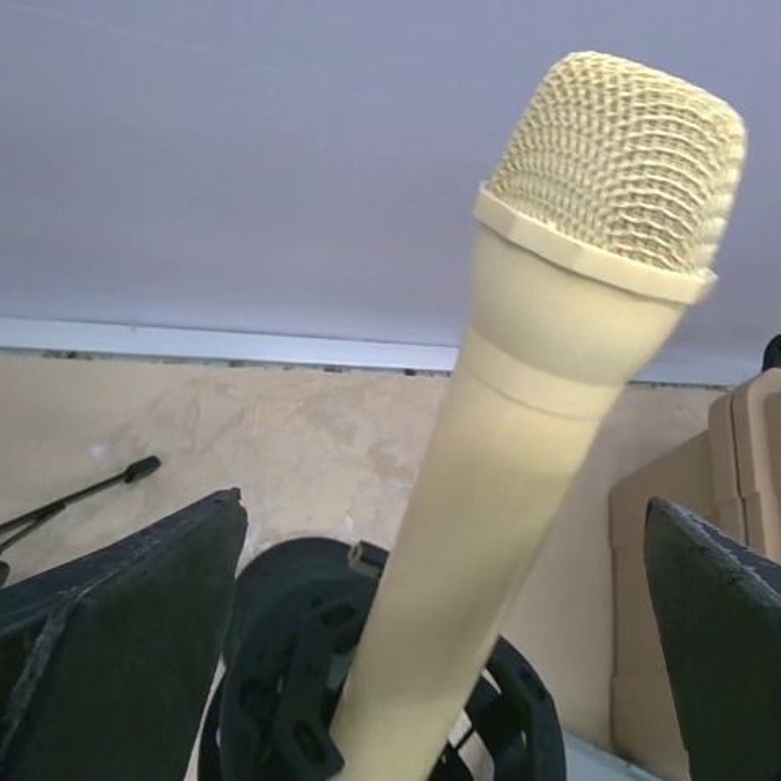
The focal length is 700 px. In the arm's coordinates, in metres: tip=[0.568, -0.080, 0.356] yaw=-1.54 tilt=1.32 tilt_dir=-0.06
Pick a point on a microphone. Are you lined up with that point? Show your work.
Microphone: at (607, 194)
Spot straight below the gripper: (442, 513)
Gap right in the image ~ 0.006 m
Gap up in the image ~ 0.038 m
Image right, in the arm's axes = (cos(yaw), sin(yaw)) = (cos(-1.54), sin(-1.54)) = (0.031, -1.000)
Image up, in the arm's axes = (-sin(yaw), cos(yaw)) = (1.000, 0.031)
Move = gap right * image right + gap up * image up = 0.006 * (0.031, -1.000) + 0.038 * (1.000, 0.031) = (0.038, -0.005) m
Target = tip + move = (0.568, -0.080) + (0.038, -0.005) = (0.606, -0.085) m
Length of the move = sqrt(0.038**2 + (-0.005)**2) = 0.038 m
Lined up (within 0.02 m)? 0.038 >= 0.02, so no
